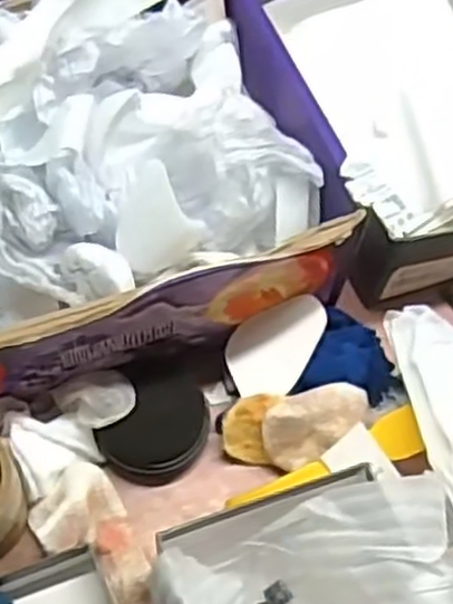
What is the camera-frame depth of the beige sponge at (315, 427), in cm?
64.0
